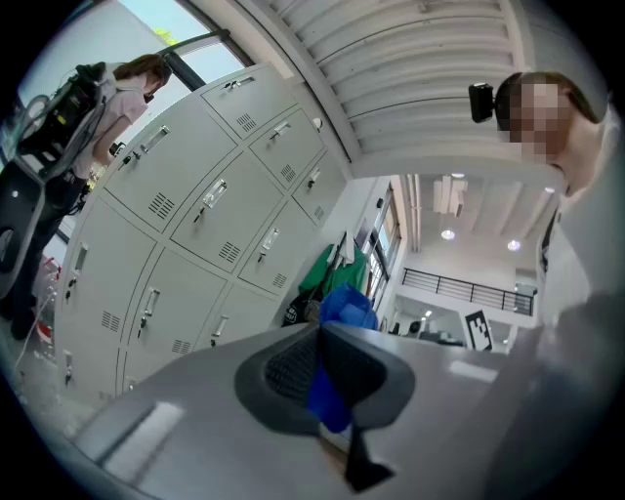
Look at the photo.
Can you estimate how far the surface at (372, 215) is from the surface at (274, 130) (m)?
2.26 metres
camera to the surface at (274, 130) distance pls
I need it in m.
0.55 metres
Need depth of the surface at (372, 215) from the camera. I need it in m.
2.46 metres
Depth reading at the surface at (400, 193) (m)?
3.76 metres
Which of these is closer to the viewer: the surface at (242, 134) or the surface at (336, 228)?
The surface at (242, 134)
